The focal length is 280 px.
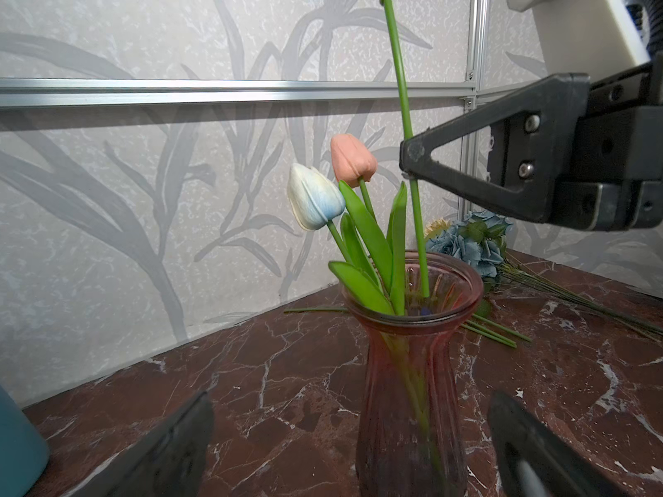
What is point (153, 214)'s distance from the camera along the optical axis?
0.49 metres

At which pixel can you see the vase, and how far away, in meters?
(410, 387), 0.193 meters

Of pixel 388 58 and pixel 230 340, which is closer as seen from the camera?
pixel 230 340

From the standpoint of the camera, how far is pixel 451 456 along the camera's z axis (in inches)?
8.56

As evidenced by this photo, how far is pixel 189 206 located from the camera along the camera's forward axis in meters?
0.51

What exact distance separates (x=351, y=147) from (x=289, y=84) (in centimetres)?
36.3

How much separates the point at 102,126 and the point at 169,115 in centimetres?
9.0

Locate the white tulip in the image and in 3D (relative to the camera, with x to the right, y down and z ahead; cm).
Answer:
[315, 202], at (-1.0, -2.8, 18.1)

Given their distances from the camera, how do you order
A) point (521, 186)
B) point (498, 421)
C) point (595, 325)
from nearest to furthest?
point (498, 421) → point (521, 186) → point (595, 325)

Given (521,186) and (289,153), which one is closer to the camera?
(521,186)

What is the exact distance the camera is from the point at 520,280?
1.883 feet

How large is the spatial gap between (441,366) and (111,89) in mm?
513

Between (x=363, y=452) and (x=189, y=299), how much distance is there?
0.44m

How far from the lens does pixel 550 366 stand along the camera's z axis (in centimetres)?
37.3

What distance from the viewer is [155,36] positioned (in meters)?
0.43

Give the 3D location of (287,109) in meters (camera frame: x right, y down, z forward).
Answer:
(-0.083, -0.255, 0.552)

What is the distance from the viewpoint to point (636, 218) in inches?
4.22

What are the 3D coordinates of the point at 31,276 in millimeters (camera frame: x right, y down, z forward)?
(-435, 37, 437)

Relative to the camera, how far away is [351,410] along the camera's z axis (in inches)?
14.11
